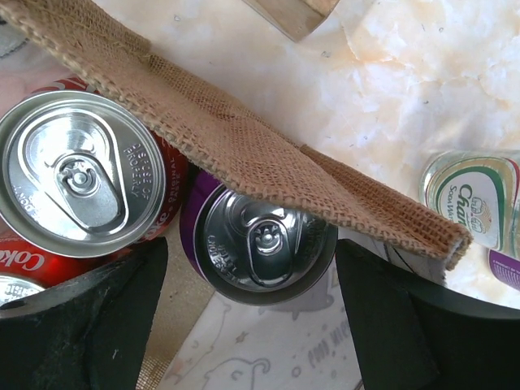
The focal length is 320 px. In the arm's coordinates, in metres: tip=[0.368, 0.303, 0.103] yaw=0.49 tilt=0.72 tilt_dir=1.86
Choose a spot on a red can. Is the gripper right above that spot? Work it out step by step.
Red can: at (175, 162)
Going straight down, the gripper lands at: (251, 240)
Offset right in the image ≈ -0.032 m
Offset up in the image ≈ 0.038 m
Image right, in the arm's axes = (cos(yaw), sin(yaw)) = (cos(0.49), sin(0.49)) = (0.882, 0.471)
Image up, in the arm's axes = (-sin(yaw), cos(yaw)) = (-0.471, 0.882)
Move = offset right × image right + offset up × image up = -0.032 × (0.882, 0.471) + 0.038 × (-0.471, 0.882) = (-0.046, 0.018) m
New position = tip + move = (0.368, 0.303) + (-0.046, 0.018) = (0.322, 0.321) m
Distance to move = √((-0.046)² + 0.018²) = 0.049 m
Lined up (within 0.02 m)? 0.049 ≥ 0.02, so no
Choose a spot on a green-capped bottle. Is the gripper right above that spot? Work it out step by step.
Green-capped bottle: at (470, 187)
Going straight down, the gripper lands at: (251, 240)
Offset right in the image ≈ 0.142 m
Offset up in the image ≈ 0.020 m
Image right, in the arm's axes = (cos(yaw), sin(yaw)) = (cos(0.49), sin(0.49)) = (0.882, 0.471)
Image up, in the arm's axes = (-sin(yaw), cos(yaw)) = (-0.471, 0.882)
Move = offset right × image right + offset up × image up = 0.142 × (0.882, 0.471) + 0.020 × (-0.471, 0.882) = (0.116, 0.085) m
New position = tip + move = (0.368, 0.303) + (0.116, 0.085) = (0.484, 0.388) m
Distance to move = √(0.116² + 0.085²) = 0.144 m
Lined up (within 0.02 m)? 0.144 ≥ 0.02, so no
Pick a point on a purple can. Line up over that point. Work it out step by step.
Purple can: at (504, 267)
Going straight down, the gripper lands at: (251, 240)
Offset right in the image ≈ 0.217 m
Offset up in the image ≈ -0.051 m
Image right, in the arm's axes = (cos(yaw), sin(yaw)) = (cos(0.49), sin(0.49)) = (0.882, 0.471)
Image up, in the arm's axes = (-sin(yaw), cos(yaw)) = (-0.471, 0.882)
Move = offset right × image right + offset up × image up = 0.217 × (0.882, 0.471) + (-0.051) × (-0.471, 0.882) = (0.215, 0.057) m
New position = tip + move = (0.368, 0.303) + (0.215, 0.057) = (0.583, 0.360) m
Distance to move = √(0.215² + 0.057²) = 0.222 m
Lined up before moving (within 0.02 m)? 0.222 ≥ 0.02, so no
